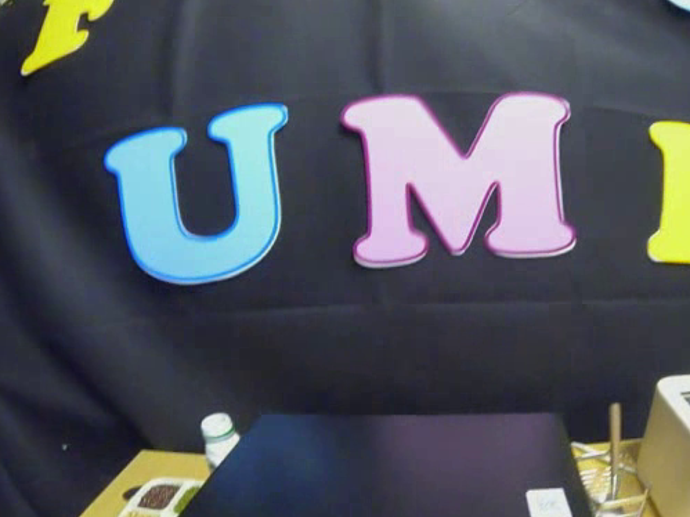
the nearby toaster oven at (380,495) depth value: 29 centimetres.
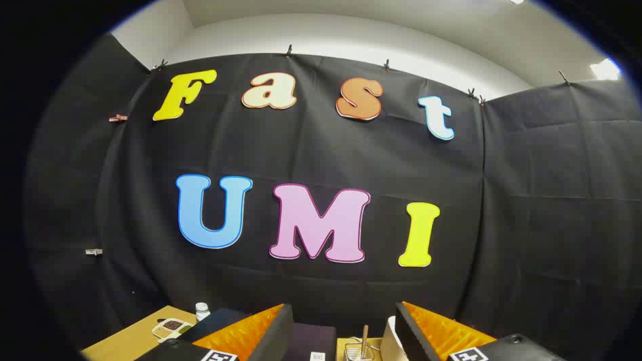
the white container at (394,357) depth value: 36 centimetres.
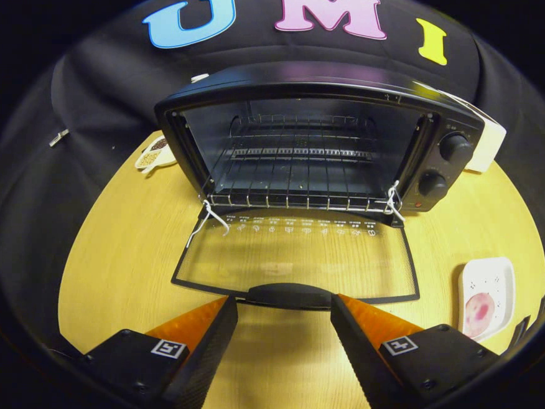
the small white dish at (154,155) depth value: 47 centimetres.
